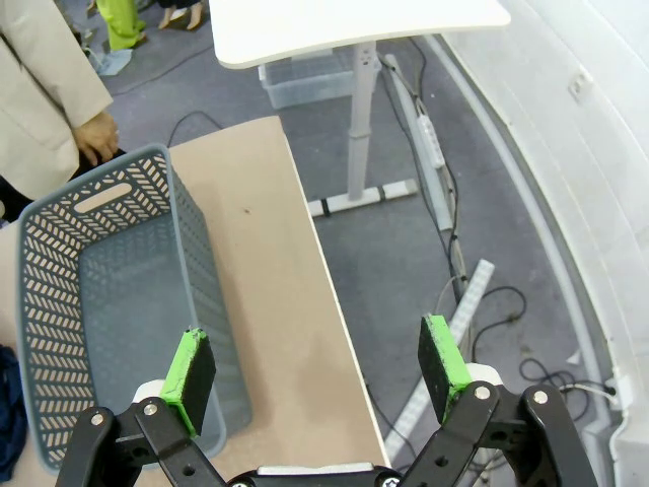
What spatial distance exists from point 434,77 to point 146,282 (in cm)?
169.7

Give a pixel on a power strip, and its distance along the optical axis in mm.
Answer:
(426, 141), 1474 mm

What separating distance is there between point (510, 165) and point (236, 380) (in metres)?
1.503

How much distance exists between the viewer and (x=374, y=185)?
4.765 feet

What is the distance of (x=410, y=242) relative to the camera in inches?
53.91

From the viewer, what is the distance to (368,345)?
125.6cm

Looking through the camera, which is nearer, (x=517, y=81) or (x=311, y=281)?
(x=311, y=281)

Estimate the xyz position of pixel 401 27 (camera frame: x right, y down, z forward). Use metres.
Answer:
(0.137, -0.403, 0.568)

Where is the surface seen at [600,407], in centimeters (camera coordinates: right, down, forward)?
(108.7, 60.9, 106.7)

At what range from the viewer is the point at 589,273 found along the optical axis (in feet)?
3.772

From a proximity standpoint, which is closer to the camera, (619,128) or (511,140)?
(619,128)

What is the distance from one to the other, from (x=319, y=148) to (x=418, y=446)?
122.5cm

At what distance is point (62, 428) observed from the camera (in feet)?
0.955

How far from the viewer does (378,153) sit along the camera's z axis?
1500 millimetres

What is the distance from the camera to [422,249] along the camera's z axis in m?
1.358

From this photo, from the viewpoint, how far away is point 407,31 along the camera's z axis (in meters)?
0.570

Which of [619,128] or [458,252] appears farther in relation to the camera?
[458,252]

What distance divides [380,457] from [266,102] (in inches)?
63.35
